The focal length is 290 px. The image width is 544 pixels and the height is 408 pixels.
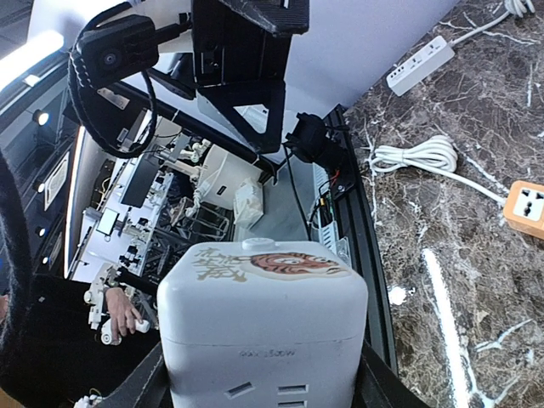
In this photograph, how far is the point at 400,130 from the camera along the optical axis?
50.5cm

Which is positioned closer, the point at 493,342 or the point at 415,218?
the point at 493,342

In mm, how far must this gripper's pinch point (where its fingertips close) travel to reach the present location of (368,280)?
380

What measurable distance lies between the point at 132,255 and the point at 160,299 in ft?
11.440

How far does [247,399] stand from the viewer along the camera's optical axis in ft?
0.229

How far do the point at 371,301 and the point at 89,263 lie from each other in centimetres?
344.6

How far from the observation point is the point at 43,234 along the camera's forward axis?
3608 mm

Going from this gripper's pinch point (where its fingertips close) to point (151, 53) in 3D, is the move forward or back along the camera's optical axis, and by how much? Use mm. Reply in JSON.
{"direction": "forward", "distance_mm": 70}

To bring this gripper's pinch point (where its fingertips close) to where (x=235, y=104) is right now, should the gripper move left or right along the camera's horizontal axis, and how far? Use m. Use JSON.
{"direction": "left", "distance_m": 0.021}

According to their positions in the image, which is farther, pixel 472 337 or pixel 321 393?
pixel 472 337

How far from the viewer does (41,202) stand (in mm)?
3519

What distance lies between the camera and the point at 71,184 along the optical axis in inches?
133.73

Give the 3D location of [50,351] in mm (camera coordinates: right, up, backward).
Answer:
(-555, -381, -550)

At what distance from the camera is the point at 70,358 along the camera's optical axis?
575mm

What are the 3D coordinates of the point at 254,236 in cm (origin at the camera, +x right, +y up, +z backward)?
(-2.7, -9.4, -85.1)

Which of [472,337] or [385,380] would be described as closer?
[385,380]

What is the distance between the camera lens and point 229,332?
6.7cm

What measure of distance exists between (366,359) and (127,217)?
3.461 m

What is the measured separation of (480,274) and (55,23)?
1.032 metres

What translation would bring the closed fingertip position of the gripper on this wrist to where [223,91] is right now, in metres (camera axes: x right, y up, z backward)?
(-0.029, 0.134, -0.106)

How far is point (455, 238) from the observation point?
1.070 feet

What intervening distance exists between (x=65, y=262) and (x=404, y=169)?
445.5 centimetres

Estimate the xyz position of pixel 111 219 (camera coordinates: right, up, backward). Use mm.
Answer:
(-1777, -175, -3090)

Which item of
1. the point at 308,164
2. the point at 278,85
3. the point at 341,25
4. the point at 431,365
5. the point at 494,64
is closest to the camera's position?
the point at 278,85

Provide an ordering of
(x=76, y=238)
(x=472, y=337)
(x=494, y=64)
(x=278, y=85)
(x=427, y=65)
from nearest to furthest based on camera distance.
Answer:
(x=278, y=85), (x=472, y=337), (x=494, y=64), (x=427, y=65), (x=76, y=238)

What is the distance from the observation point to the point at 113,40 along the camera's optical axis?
0.138 m

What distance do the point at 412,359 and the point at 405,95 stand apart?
1.596 feet
